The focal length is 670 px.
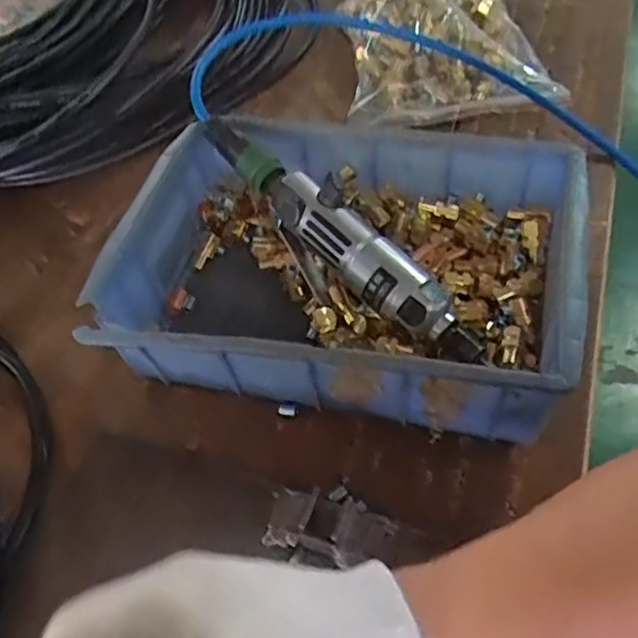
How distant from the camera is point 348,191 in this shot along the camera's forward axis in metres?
0.511

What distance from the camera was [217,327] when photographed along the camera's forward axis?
0.471 meters

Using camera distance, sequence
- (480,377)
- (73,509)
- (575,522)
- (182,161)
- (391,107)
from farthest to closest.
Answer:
1. (391,107)
2. (182,161)
3. (73,509)
4. (480,377)
5. (575,522)

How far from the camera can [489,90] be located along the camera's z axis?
2.037 feet

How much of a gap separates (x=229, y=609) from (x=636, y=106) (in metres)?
1.821

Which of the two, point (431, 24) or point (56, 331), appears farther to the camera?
point (431, 24)

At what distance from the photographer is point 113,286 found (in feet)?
1.409

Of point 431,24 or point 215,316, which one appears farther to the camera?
point 431,24

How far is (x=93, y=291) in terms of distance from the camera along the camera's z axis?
0.417 metres

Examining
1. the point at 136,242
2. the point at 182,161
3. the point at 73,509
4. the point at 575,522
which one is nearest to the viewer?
the point at 575,522

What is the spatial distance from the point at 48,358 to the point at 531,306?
0.342 meters

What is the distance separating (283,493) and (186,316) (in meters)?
0.157

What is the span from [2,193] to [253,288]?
0.940 ft

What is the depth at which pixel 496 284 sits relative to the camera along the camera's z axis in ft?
1.502

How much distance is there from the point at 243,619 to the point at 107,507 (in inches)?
7.77

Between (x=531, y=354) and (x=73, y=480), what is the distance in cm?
29.9

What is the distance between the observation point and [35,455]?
0.430 meters

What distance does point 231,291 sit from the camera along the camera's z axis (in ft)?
1.623

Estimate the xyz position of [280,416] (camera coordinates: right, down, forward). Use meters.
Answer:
(-0.025, 0.065, 0.440)

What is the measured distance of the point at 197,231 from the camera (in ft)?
1.718

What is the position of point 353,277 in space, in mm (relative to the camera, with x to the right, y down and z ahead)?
(22, -27, 437)

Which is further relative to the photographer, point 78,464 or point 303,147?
point 303,147

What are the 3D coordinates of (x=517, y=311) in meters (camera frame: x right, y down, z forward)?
(0.127, -0.005, 0.429)
